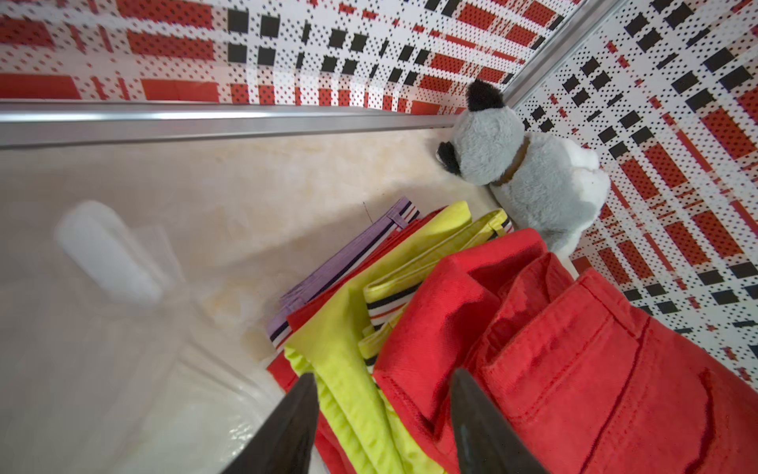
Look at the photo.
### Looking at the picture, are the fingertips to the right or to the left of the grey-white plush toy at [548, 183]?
left

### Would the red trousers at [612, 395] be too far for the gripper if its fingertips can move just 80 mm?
yep

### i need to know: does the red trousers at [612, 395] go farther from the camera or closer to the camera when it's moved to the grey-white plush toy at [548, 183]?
farther

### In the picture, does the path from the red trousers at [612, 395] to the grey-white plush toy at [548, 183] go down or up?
up

